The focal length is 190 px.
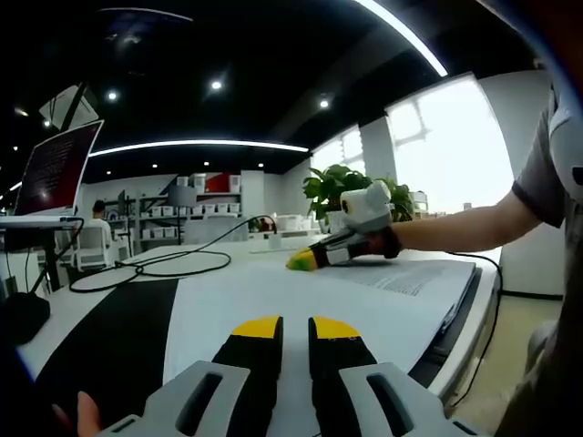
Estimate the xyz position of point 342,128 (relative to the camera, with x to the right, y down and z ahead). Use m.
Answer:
(0.898, -1.974, 3.307)

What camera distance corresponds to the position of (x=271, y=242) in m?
0.647

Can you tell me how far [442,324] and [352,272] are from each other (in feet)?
0.559

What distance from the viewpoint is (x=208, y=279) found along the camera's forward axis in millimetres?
277

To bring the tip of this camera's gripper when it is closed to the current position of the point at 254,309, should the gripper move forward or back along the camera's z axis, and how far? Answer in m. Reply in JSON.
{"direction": "forward", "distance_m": 0.040}

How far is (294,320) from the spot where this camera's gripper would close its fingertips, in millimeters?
28

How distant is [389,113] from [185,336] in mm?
3441

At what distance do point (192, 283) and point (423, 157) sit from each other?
2862mm

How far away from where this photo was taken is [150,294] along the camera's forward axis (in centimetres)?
19.1

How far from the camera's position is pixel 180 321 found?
0.443ft

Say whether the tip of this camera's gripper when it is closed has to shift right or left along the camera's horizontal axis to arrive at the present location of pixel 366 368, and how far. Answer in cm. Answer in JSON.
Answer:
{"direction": "right", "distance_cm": 3.0}

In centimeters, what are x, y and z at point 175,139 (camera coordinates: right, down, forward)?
(-264.8, -198.9, 328.5)

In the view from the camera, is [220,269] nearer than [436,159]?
Yes

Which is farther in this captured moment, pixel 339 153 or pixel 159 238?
pixel 159 238

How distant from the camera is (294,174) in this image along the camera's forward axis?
521.1cm

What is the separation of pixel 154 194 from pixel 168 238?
56.68 inches

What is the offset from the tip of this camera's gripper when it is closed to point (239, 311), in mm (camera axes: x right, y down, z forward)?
(-50, 25, 37)

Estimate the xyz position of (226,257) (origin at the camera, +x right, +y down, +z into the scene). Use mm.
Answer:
(-198, 77, 521)

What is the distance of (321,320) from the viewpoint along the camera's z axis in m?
0.104

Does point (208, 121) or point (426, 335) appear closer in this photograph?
point (426, 335)

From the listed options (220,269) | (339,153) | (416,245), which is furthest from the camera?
(339,153)

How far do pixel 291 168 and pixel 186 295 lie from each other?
213.99 inches

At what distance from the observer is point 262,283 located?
247mm

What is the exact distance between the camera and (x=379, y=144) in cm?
264.9

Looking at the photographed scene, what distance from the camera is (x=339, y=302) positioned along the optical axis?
167 mm

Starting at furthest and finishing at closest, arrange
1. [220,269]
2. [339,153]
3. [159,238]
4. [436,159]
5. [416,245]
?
1. [159,238]
2. [339,153]
3. [436,159]
4. [220,269]
5. [416,245]

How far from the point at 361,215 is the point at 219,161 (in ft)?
17.749
